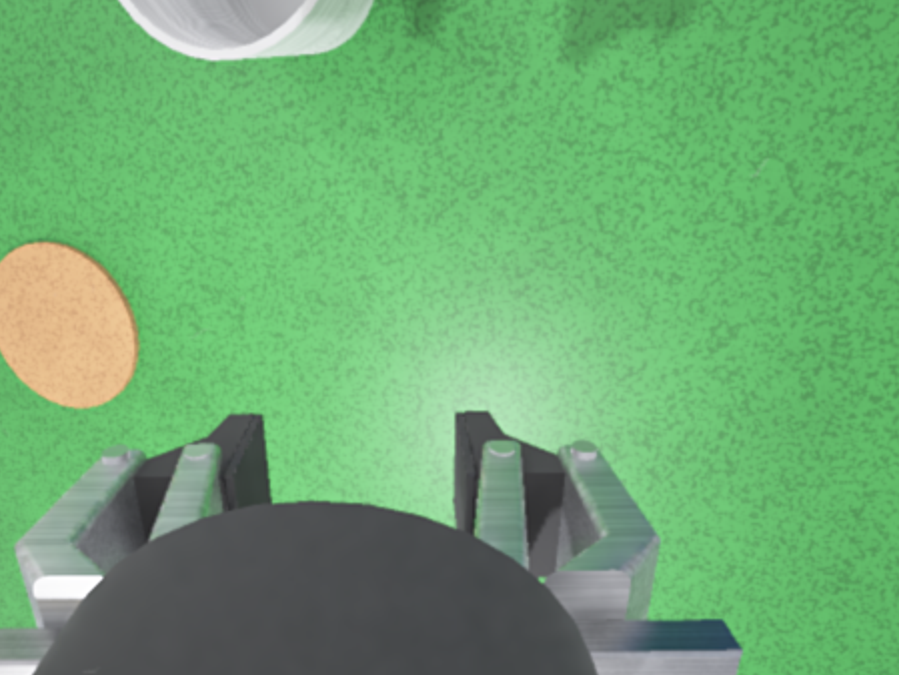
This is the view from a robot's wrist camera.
How far is it from the fingertips to the coaster at <63, 323>?
A. 38.9 cm
B. 27.7 cm

B.

How much should the end effector move right or left, up or down, and forward or back to get to the surface at <775, 609>?
A. right 19.1 cm; down 15.3 cm; forward 10.4 cm
B. right 19.1 cm; up 15.3 cm; forward 10.4 cm
C. left 19.1 cm; down 15.3 cm; forward 10.4 cm
D. left 19.1 cm; up 15.3 cm; forward 10.4 cm

A.

what is distance of the surface at <143, 231> to the camera
A. 98.5 cm
B. 30.3 cm
C. 66.5 cm
D. 44.9 cm

B.

With respect to the gripper, is the surface at <143, 231> located on the left or on the right?
A. left
B. right

A.

